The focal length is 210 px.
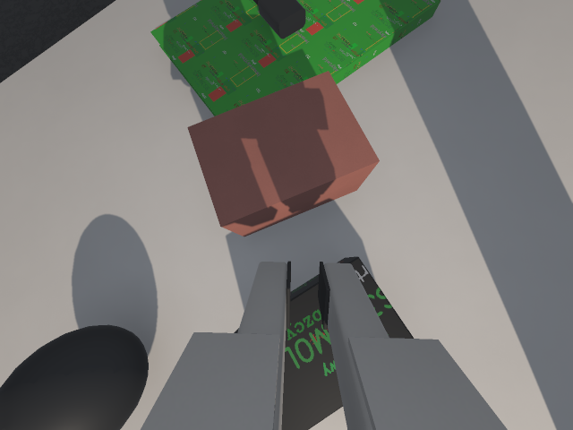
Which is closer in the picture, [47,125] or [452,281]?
[452,281]

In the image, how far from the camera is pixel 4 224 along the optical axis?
0.566 feet

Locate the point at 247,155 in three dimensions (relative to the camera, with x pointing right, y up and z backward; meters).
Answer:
(-0.022, 0.033, -0.118)

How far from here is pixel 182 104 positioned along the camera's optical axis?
0.186m

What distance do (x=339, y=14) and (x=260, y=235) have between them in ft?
0.650

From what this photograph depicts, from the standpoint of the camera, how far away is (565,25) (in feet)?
0.579

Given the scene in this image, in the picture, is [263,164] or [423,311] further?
[423,311]

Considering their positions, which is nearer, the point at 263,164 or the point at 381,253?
the point at 263,164

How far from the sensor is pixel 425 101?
0.558 ft

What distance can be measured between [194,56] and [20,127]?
17.6 centimetres

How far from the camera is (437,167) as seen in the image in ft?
0.516

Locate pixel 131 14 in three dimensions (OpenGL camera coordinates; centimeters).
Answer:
(-15.9, 20.5, -21.5)

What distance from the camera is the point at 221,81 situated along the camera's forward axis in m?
0.172

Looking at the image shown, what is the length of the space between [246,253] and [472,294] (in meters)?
0.154

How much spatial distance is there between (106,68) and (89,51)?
1.24 inches

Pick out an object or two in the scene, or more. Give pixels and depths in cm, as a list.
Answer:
- book (269, 63): 17.3 cm
- block (282, 155): 11.6 cm
- ball (77, 382): 9.5 cm
- plug (282, 15): 16.5 cm

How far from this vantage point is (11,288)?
0.160 m

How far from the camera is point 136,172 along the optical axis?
17.4cm
